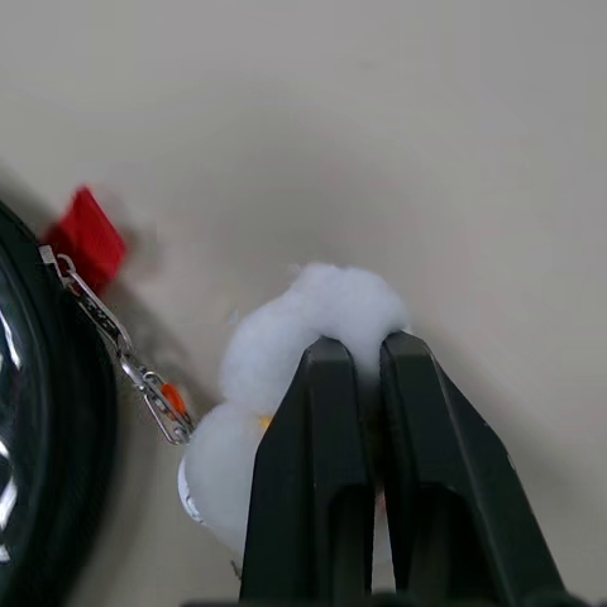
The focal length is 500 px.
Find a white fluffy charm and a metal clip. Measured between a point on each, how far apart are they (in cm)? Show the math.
White fluffy charm: at (345, 304), depth: about 9.3 cm
Metal clip: at (176, 424), depth: about 11.5 cm
Offset in the image plane: about 4.7 cm
Depth offset = 11.5 - 9.3 = 2.2 cm
Straight-line distance = sqrt(offset in the image plane^2 + depth offset^2) = sqrt(4.7^2 + 2.2^2) = 5.2 cm
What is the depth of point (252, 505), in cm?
6.1
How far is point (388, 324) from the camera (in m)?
0.091
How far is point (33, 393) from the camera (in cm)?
10.5
